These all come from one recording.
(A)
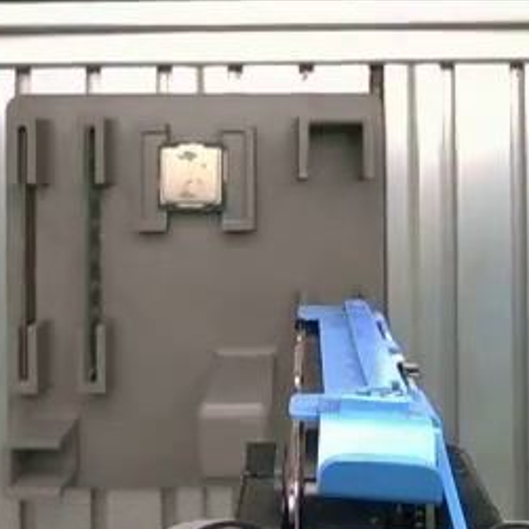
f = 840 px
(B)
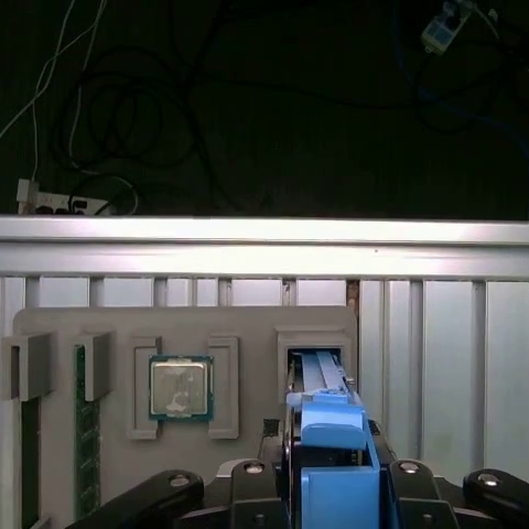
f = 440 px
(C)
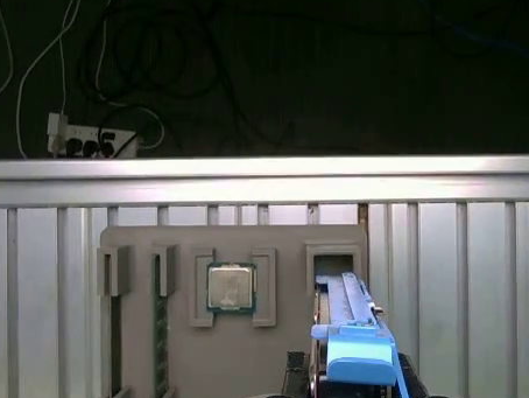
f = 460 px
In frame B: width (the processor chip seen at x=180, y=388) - 4 centimetres.
